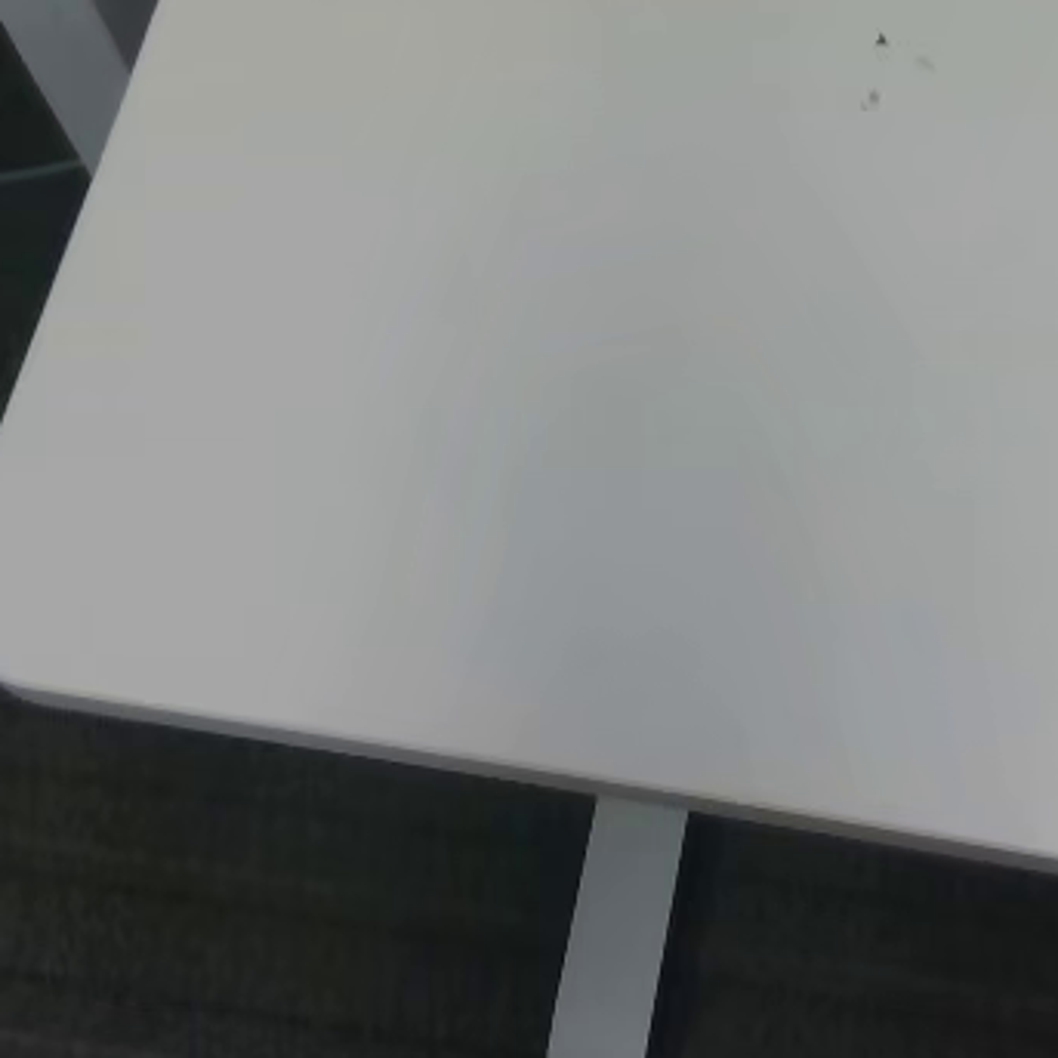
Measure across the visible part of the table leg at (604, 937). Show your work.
Physical size ≈ 6.6 cm
Opposite edges: (571, 932), (662, 948)
Apparent size = sqrt((662 - 571)^2 + (948 - 932)^2) = 92 px
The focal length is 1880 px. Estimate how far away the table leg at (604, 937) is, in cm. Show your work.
Depth = focal length * physical size / apparent size = 1880 * 6.6 / 92 = 134.9 cm
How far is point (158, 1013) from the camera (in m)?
1.365
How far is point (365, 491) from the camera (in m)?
0.511
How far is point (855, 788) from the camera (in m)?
0.475
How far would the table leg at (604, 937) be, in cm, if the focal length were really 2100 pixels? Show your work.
Depth = focal length * physical size / apparent size = 2100 * 6.6 / 92 = 150.7 cm
